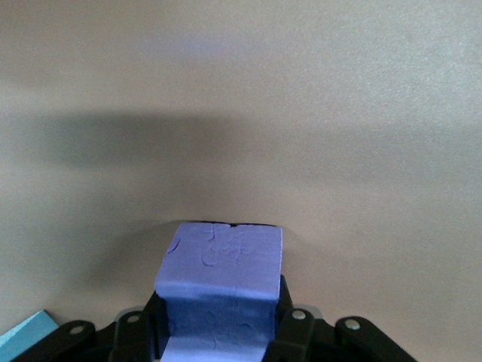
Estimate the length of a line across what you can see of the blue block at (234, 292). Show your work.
Real span ≈ 5.3 cm
Opposite edges: (157, 292), (279, 292)
Span in the image = 279 - 157 = 122 px
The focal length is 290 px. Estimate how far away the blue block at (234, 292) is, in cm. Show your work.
Distance from the camera = focal length · real span / span in the image = 290 · 5.3 / 122 = 12.6 cm
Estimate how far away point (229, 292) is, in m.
0.123
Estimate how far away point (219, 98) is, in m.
0.164
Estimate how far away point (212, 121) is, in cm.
16.8
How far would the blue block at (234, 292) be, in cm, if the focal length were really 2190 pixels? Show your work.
Distance from the camera = focal length · real span / span in the image = 2190 · 5.3 / 122 = 95.1 cm
